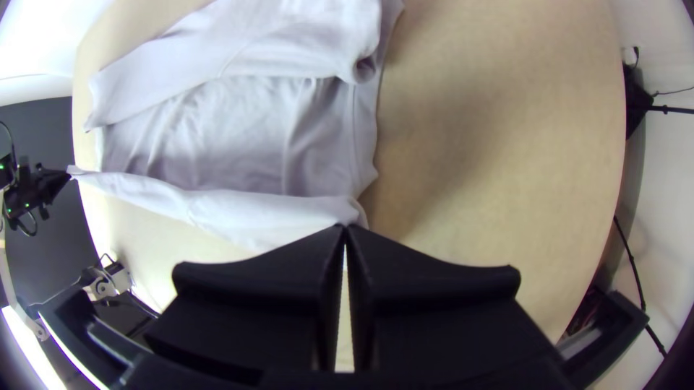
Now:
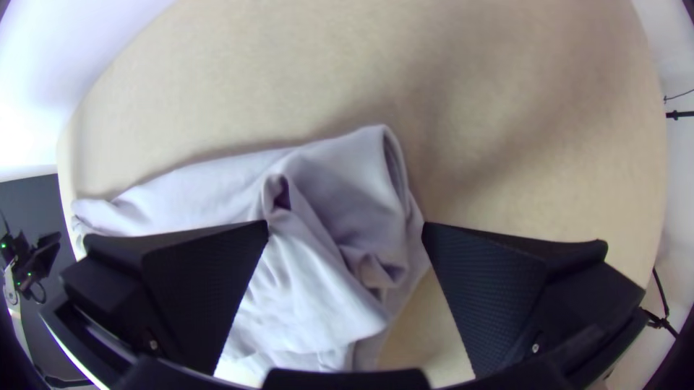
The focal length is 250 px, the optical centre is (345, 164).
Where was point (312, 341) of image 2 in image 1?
[337, 63]
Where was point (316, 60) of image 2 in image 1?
out of view
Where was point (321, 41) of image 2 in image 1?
out of view
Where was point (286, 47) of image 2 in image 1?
out of view
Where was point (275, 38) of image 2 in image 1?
out of view
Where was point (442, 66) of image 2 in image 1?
out of view
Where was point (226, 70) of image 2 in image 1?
out of view
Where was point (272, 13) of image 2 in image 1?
out of view
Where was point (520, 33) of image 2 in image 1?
out of view
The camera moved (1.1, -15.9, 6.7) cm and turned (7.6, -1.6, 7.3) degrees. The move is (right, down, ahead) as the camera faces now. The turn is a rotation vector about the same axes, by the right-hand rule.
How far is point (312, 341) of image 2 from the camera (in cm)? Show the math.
In image 1: (337, 63)
Lens distortion: too large to triangulate
Depth ≈ 12.1 cm
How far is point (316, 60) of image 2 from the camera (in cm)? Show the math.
In image 1: out of view, so can't triangulate
Depth ≈ 13.6 cm
